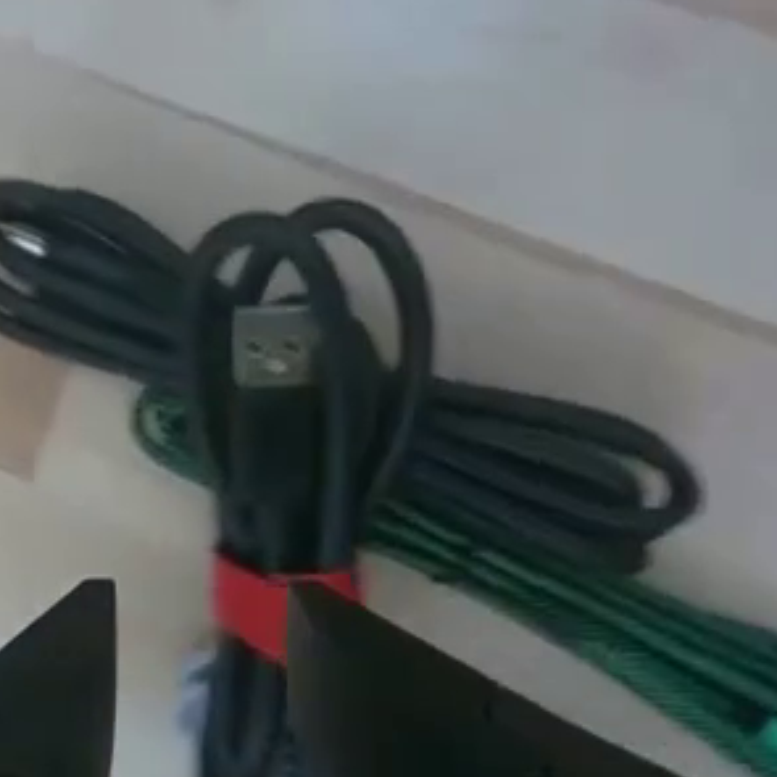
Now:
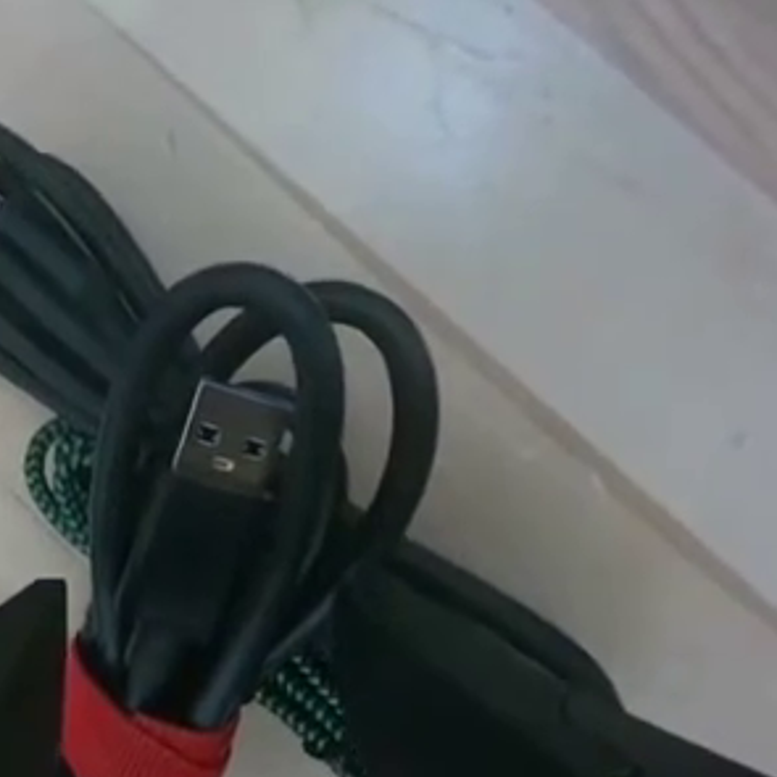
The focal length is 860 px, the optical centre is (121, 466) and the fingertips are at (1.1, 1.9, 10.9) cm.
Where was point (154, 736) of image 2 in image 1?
[294, 586]
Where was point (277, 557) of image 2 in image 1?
[335, 424]
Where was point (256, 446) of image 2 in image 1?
[294, 344]
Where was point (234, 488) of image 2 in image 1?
[292, 381]
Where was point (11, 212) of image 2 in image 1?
[56, 241]
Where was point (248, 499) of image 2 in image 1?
[305, 386]
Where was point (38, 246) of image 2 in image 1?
[83, 258]
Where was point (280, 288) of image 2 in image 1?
[266, 223]
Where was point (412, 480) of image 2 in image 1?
[421, 329]
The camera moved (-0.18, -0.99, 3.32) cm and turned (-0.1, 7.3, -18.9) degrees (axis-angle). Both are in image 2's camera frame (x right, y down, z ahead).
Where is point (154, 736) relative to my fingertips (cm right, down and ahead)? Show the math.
In image 1: (294, 586)
Lens distortion: small
Corrected for the turn = (294, 586) rotated by (0.1, -7.3, 18.9) degrees = (137, 614)
Parallax in y = 614 - 736 = -122 px
Pixels from centre = 614 - 466 = 148 px
Depth = (focal length * move down - pixels from centre * move ahead) / parallax = (860 * (-0.99) - 148 * 3.32) / (-122) = (-851.4 - 491.36) / (-122) = -1342.76 / (-122) = 11.0 cm
Right of the camera = (x - centre x) * depth / focal length = (154 - 121) * 11.0 / 860 = 0.4 cm
Down from the camera = (y - centre y) * depth / focal length = (736 - 466) * 11.0 / 860 = 3.5 cm
Offset = (right, down, depth) - fingertips = (0.4, 3.5, 11.0) - (1.1, 1.9, 10.9) = (-0.7, 1.6, 0.1) cm
Would closing now pinch that exact spot? maybe
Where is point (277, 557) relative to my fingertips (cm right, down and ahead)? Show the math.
In image 1: (335, 424)
Lens distortion: small
Corrected for the turn = (335, 424) rotated by (0.1, -7.3, 18.9) degrees = (226, 476)
Parallax in y = 476 - 557 = -81 px
Pixels from centre = 476 - 466 = 10 px
Depth = (focal length * move down - pixels from centre * move ahead) / parallax = (860 * (-0.99) - 10 * 3.32) / (-81) = (-851.4 - 33.2) / (-81) = -884.6 / (-81) = 10.9 cm
Right of the camera = (x - centre x) * depth / focal length = (277 - 121) * 10.9 / 860 = 2.0 cm
Down from the camera = (y - centre y) * depth / focal length = (557 - 466) * 10.9 / 860 = 1.2 cm
Offset = (right, down, depth) - fingertips = (2.0, 1.2, 10.9) - (1.1, 1.9, 10.9) = (0.9, -0.7, 0.0) cm
Would closing now pinch that exact spot? yes
